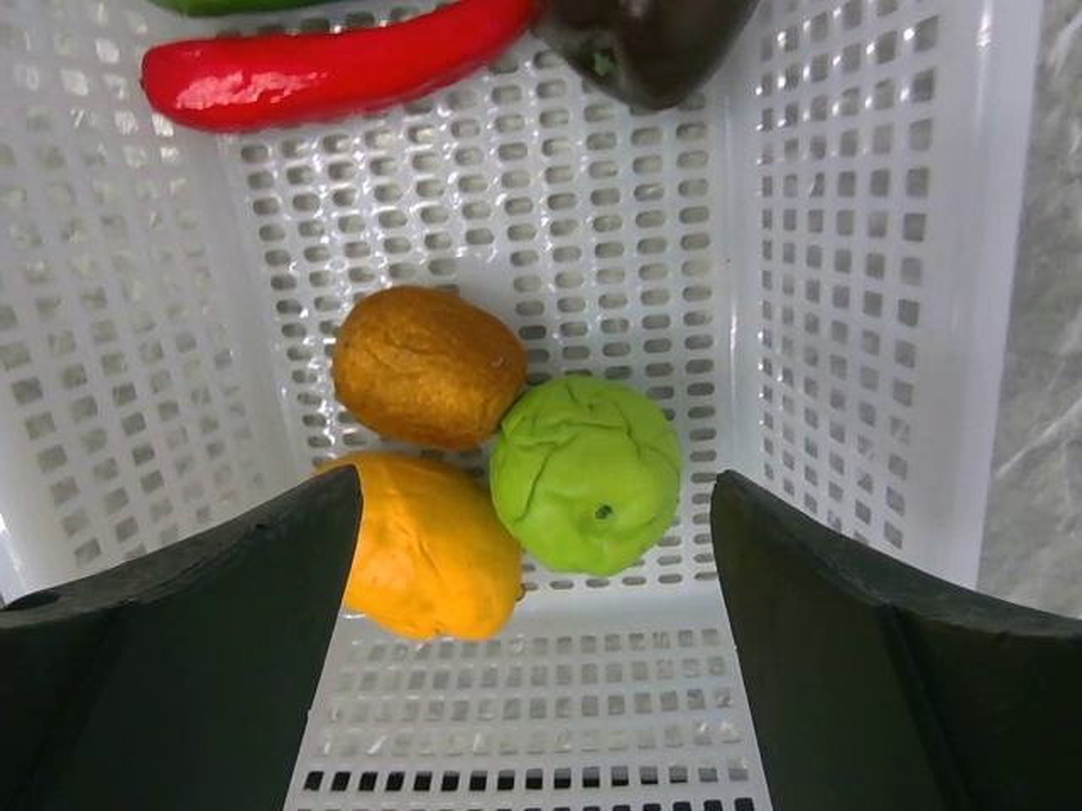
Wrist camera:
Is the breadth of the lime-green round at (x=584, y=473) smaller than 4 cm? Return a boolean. false
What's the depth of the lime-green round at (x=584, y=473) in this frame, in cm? 20.6 cm
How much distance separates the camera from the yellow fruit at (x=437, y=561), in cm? 22.8 cm
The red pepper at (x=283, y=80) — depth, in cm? 20.5 cm
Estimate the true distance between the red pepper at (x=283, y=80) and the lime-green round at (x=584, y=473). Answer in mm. 154 mm
